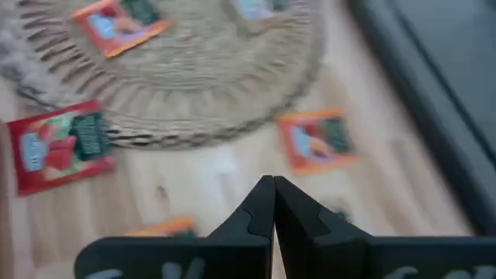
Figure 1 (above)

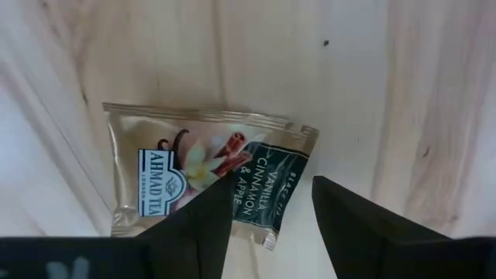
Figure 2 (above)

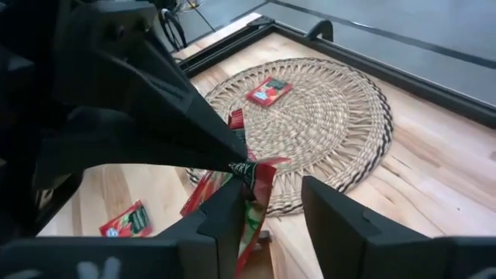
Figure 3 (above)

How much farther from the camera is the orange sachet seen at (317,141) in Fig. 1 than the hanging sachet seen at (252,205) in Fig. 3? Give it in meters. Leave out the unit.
0.181
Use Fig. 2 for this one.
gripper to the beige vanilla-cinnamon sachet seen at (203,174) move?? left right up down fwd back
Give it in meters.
0.027 to the left, 0.010 up and 0.012 back
